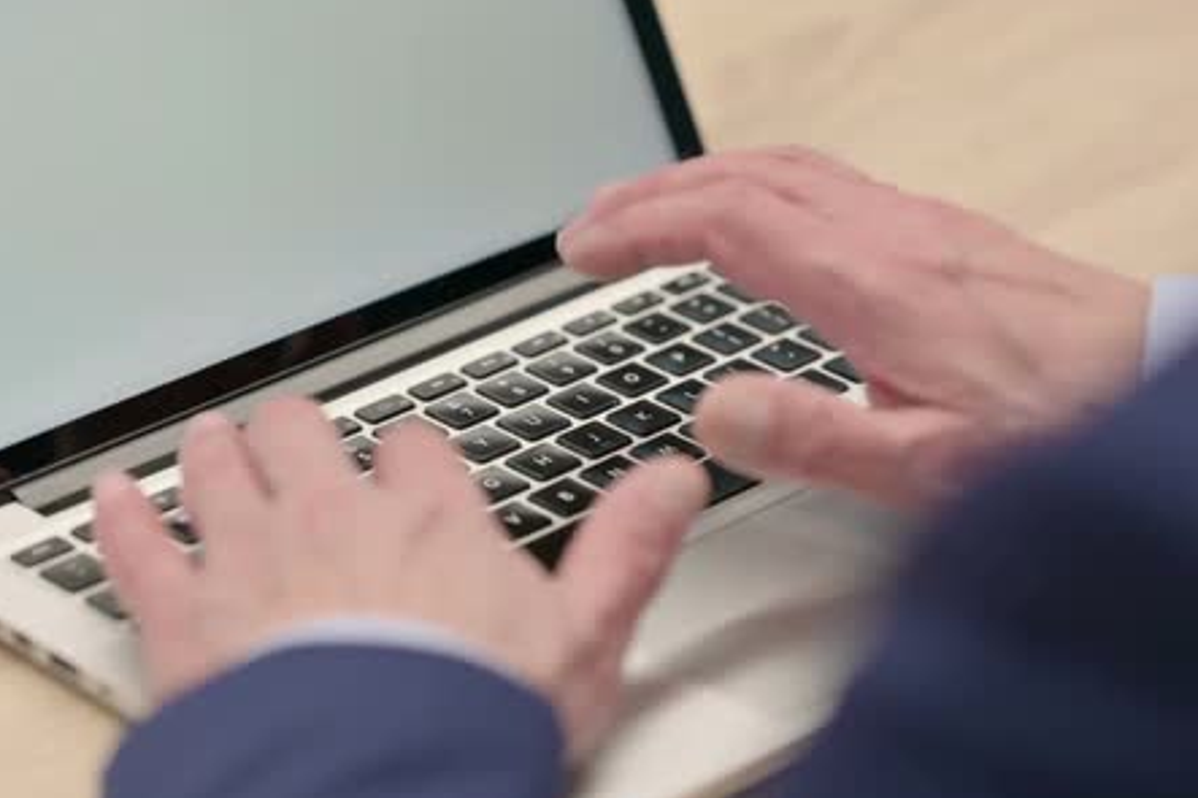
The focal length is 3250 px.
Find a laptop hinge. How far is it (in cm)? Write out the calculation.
Location: (317, 382)
Endpoints: (20, 501), (588, 279)
Apparent span = √((588 - 20)² + (501 - 279)²) = 610 px
Real span ≈ 17.8 cm
Distance from the camera = focal length · real span / apparent span = 3250 · 17.8 / 610 = 94.8 cm
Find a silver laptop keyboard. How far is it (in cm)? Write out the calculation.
Location: (547, 417)
Endpoints: (20, 564), (815, 336)
Apparent span = √((815 - 20)² + (564 - 336)²) = 827 px
Real span ≈ 23.3 cm
Distance from the camera = focal length · real span / apparent span = 3250 · 23.3 / 827 = 91.6 cm
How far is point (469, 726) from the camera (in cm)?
67.4
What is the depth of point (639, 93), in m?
1.00
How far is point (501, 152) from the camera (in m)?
0.98
